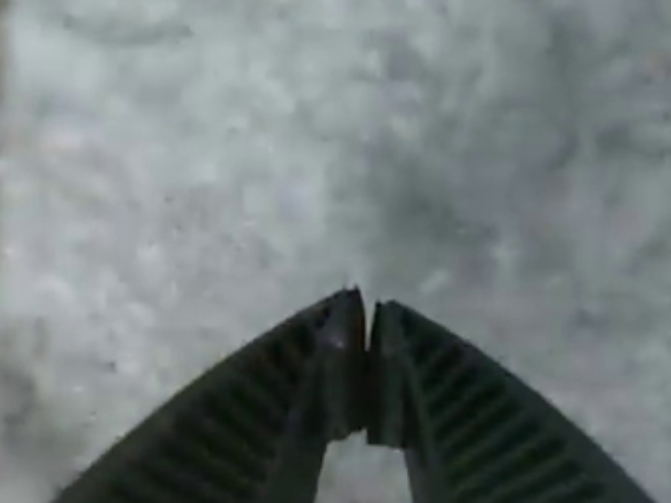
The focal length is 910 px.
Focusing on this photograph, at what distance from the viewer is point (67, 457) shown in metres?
0.15

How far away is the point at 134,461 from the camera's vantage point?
98 millimetres

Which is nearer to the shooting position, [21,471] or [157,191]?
[157,191]

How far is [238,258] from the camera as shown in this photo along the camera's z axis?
134mm

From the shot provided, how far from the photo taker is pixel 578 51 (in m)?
0.12

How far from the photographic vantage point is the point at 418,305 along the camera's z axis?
0.442 ft

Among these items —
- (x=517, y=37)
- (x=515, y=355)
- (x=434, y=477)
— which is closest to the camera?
(x=434, y=477)

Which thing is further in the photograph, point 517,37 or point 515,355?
point 515,355

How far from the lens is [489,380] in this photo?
0.11 m

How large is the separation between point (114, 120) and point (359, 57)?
0.113 ft

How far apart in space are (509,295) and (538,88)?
0.103ft

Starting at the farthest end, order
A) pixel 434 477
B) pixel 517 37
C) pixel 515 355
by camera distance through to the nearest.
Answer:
pixel 515 355
pixel 517 37
pixel 434 477

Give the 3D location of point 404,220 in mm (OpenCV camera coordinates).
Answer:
(10, -4, 129)

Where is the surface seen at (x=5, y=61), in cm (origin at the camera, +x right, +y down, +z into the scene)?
(-4.3, -2.5, 12.5)

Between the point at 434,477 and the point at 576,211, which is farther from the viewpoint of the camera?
the point at 576,211

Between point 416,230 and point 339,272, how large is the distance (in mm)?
13

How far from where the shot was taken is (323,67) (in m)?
0.12

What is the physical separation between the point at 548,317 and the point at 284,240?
0.04 metres

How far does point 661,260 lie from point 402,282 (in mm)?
38

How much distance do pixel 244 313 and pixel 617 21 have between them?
0.221ft

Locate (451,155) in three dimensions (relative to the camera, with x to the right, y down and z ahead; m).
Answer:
(0.016, -0.013, 0.125)

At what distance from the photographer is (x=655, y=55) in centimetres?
11.6

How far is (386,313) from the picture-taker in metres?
0.12
